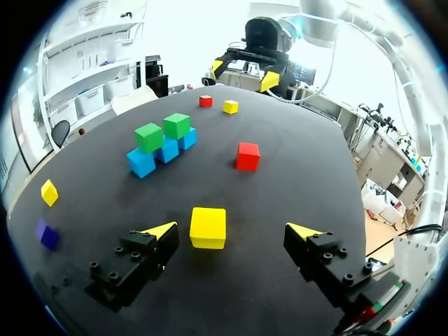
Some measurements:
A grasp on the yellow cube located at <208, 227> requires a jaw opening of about 1.2 inches.
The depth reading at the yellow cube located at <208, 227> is 4.7 inches.
